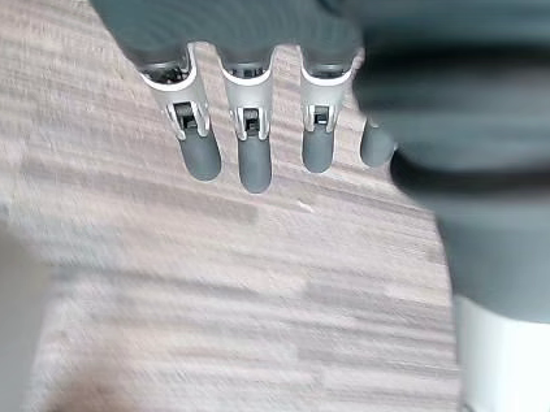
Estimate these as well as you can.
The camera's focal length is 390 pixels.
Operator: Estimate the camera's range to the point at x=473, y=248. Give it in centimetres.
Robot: It's about 6.5 cm away.
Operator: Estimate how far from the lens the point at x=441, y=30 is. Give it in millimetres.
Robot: Roughly 51 mm from the viewpoint.
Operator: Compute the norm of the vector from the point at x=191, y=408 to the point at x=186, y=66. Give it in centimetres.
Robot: approx 56.0 cm
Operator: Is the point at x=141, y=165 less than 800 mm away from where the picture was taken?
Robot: Yes.
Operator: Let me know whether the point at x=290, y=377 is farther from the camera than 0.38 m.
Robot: Yes.
